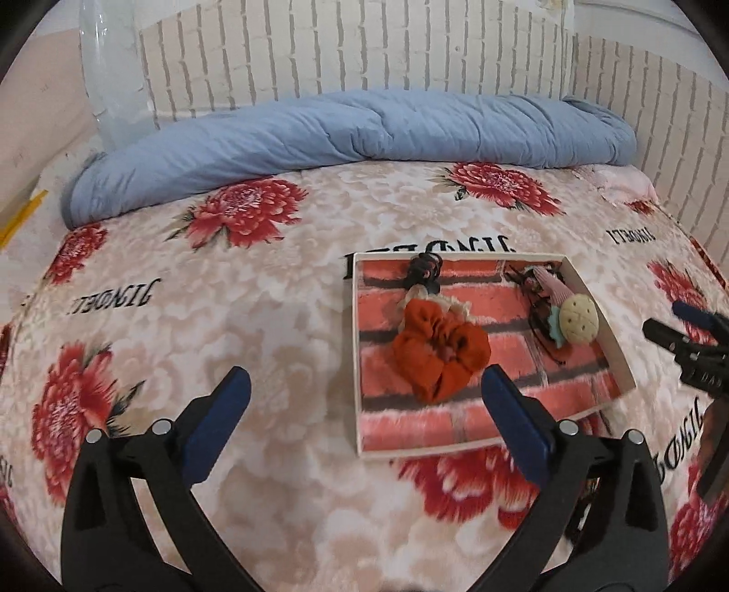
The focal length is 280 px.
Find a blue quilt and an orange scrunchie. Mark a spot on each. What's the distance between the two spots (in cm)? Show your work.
Blue quilt: at (201, 155), depth ≈ 53.5 cm
Orange scrunchie: at (433, 379), depth ≈ 23.5 cm
Difference in the image plane ≈ 60.5 cm
Depth difference = 53.5 - 23.5 = 30.0 cm
Total distance = sqrt(difference in the image plane^2 + depth difference^2) = sqrt(60.5^2 + 30.0^2) = 67.5 cm
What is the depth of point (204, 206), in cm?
53.6
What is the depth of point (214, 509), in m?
0.167
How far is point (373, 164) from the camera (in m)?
0.628
